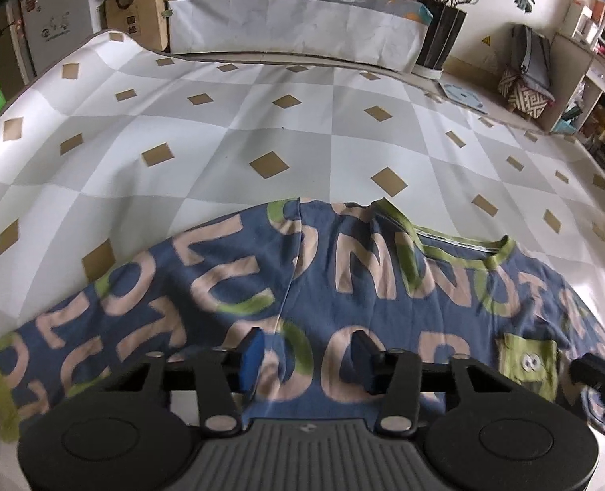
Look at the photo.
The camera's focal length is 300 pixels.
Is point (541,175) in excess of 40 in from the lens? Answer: no
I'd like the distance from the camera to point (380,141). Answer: approx. 46.3 cm
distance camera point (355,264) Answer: approx. 28.3 cm
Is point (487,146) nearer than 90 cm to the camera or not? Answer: yes
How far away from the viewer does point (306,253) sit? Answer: approx. 28.3 cm
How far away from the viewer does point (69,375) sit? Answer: approx. 20.3 cm
